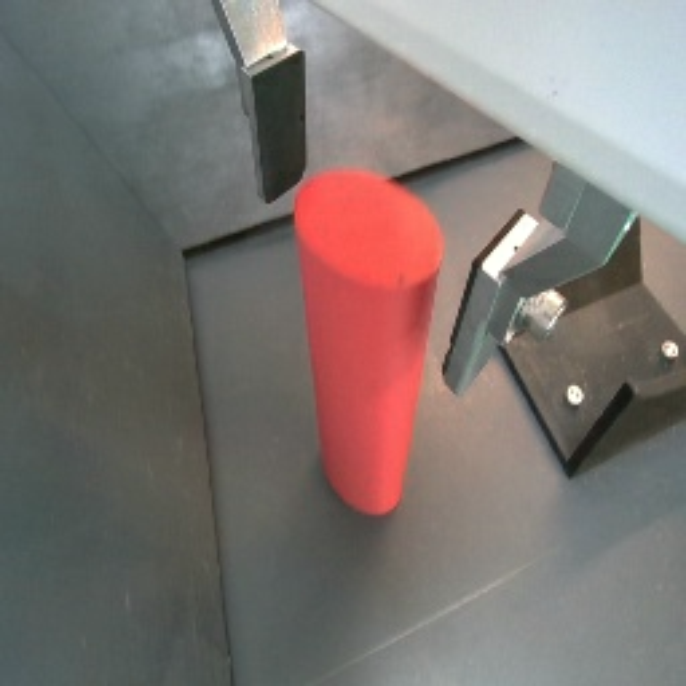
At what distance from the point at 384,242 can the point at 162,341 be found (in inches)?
7.67

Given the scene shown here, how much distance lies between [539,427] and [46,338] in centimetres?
29.1

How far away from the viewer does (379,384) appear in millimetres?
161

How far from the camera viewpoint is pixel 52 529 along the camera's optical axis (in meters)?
0.18

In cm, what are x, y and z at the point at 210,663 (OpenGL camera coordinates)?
(-6.1, -11.6, -20.3)

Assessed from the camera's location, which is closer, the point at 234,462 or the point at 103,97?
the point at 234,462

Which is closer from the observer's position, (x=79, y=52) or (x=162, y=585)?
(x=162, y=585)

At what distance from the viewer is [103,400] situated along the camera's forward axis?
0.23 metres

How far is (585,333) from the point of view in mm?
291

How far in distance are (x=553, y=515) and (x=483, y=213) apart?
0.20 m

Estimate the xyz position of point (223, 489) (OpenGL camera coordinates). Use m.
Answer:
(-0.069, -0.066, -0.259)

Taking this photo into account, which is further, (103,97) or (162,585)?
(103,97)

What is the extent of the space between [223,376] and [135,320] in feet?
0.21

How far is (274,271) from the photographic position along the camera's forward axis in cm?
33.8

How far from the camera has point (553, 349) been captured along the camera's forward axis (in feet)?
0.94

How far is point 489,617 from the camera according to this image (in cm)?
22.1

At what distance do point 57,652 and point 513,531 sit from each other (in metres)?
0.23

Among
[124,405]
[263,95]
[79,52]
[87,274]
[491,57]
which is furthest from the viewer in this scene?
[79,52]

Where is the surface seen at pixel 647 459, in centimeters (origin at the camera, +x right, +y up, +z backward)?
(19.3, -5.3, -25.6)

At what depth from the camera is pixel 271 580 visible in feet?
0.77

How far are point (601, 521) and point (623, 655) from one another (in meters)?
0.05

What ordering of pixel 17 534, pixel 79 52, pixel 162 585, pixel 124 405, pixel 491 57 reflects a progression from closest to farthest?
pixel 491 57, pixel 17 534, pixel 162 585, pixel 124 405, pixel 79 52

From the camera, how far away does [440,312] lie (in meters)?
0.31
